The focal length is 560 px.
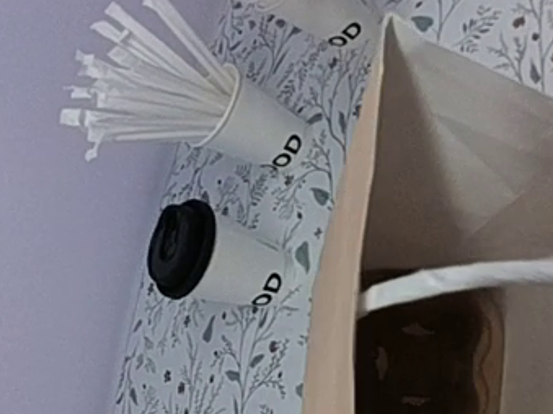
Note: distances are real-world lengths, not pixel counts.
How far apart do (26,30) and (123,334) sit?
18.33 inches

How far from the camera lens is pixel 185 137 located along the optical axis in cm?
49.2

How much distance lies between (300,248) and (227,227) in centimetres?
8.9

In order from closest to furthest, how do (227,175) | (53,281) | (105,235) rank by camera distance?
(227,175) → (53,281) → (105,235)

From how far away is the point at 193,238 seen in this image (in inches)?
17.79

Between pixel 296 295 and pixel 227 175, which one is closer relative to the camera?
pixel 296 295

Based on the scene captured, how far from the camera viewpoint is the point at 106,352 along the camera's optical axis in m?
0.772

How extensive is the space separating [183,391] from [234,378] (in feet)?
0.329

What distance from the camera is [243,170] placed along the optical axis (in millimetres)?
658

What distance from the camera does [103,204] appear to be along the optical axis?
0.790 m

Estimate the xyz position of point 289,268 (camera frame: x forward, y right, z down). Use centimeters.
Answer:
(52.4, 1.2, 5.8)

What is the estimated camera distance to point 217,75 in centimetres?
53.1

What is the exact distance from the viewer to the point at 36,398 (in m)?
0.702

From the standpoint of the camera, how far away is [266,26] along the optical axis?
74.9 cm

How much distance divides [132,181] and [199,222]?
1.293ft

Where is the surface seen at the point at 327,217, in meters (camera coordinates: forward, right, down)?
(0.513, 0.047, 0.010)

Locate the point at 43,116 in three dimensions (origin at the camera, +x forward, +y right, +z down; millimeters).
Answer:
(741, -331, -133)

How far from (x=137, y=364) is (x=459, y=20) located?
57.6cm

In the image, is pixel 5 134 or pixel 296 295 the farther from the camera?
pixel 5 134

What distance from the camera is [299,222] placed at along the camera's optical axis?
543 mm

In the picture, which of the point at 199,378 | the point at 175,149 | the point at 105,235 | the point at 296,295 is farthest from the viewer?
the point at 175,149

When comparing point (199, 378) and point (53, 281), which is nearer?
point (199, 378)

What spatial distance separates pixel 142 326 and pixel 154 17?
0.482m
